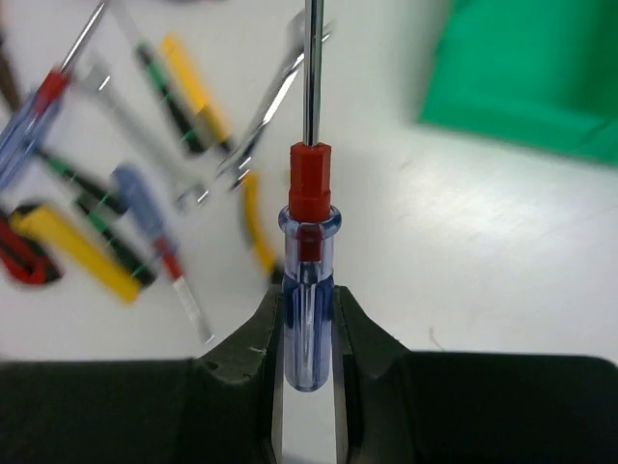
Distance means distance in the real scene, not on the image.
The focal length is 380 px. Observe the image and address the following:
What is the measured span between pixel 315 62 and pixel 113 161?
0.930 ft

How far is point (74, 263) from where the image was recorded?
0.336m

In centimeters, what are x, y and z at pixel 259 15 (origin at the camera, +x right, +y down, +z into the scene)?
(-4.2, -16.7, 28.8)

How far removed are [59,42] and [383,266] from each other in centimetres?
32.5

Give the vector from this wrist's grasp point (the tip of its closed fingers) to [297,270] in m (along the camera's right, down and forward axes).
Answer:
(-0.003, -0.012, -0.031)

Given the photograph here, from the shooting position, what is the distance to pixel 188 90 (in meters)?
0.294

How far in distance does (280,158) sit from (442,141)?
0.124m

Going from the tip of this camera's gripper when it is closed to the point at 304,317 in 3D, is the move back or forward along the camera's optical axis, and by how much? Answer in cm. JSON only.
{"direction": "back", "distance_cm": 2.4}

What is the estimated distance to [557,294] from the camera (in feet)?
0.932

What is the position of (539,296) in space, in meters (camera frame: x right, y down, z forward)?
(0.171, 0.047, 0.286)

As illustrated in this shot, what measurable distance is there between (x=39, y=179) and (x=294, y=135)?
0.231 meters

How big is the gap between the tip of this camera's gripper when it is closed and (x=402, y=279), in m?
0.167

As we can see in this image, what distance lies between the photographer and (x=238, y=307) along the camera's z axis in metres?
0.321

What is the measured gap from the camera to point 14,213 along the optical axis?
325 millimetres

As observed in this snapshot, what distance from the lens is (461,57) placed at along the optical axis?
23.6cm

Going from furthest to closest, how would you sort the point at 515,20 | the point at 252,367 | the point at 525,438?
the point at 515,20 > the point at 252,367 > the point at 525,438

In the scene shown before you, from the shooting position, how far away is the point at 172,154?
1.019ft

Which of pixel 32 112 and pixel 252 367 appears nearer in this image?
pixel 252 367

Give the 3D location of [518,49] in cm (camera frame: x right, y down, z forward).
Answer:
(14.3, -12.9, 26.3)

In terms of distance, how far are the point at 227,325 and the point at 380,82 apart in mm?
231

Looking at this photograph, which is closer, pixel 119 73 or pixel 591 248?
pixel 591 248

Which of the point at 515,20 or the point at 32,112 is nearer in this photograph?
the point at 515,20

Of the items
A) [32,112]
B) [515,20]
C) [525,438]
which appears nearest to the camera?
[525,438]

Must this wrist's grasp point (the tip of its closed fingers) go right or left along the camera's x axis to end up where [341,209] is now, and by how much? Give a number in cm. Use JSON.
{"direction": "right", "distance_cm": 2.4}

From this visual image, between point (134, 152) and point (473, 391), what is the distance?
337mm

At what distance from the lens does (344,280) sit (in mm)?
305

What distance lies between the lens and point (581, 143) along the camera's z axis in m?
0.237
